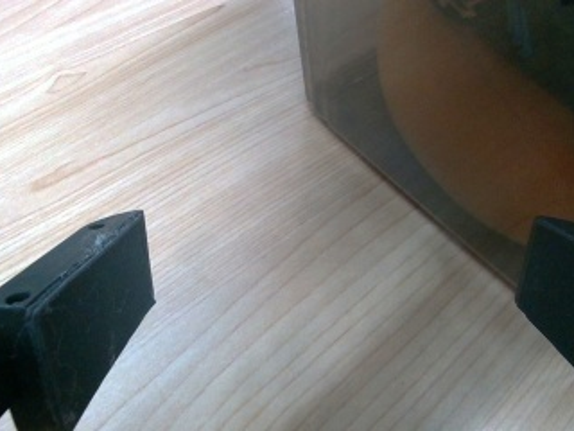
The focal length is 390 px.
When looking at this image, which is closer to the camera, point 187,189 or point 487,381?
point 487,381

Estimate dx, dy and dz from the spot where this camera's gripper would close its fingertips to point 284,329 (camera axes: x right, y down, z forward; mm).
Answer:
(-14, 34, 28)

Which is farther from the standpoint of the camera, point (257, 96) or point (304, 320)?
point (257, 96)

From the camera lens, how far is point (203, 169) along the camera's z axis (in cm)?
17.8

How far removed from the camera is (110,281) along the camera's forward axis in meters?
0.076

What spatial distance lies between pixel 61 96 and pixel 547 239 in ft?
0.736

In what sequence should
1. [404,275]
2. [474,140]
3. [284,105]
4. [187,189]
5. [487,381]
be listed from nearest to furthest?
1. [474,140]
2. [487,381]
3. [404,275]
4. [187,189]
5. [284,105]

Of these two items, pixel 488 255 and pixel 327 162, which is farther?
pixel 327 162

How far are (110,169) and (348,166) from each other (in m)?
0.109

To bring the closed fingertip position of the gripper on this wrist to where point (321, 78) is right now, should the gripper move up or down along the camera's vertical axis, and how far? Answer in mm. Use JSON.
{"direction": "up", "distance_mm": 65}

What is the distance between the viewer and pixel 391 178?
167 mm

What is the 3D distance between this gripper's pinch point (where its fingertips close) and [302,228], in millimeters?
48

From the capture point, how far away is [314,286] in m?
0.149

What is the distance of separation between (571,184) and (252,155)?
0.127m

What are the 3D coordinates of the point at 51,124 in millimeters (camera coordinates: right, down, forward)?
(-117, -45, 196)

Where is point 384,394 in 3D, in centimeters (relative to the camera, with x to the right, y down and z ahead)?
(3.3, 6.0, 12.9)

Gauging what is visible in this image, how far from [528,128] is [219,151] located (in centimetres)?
13.0

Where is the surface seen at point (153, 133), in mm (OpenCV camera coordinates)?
(-65, -40, 190)

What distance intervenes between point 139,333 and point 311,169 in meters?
0.096

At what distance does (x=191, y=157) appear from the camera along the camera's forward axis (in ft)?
0.598

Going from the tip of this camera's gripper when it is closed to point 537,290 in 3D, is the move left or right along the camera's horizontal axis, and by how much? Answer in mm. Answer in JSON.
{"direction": "right", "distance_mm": 42}

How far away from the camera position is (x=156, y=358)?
0.453 ft

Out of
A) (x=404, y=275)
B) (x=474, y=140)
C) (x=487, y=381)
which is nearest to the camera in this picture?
(x=474, y=140)

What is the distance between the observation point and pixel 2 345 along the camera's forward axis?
0.058m

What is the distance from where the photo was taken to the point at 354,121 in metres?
0.162

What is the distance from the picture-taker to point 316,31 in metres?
0.139

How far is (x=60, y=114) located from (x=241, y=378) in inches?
6.31
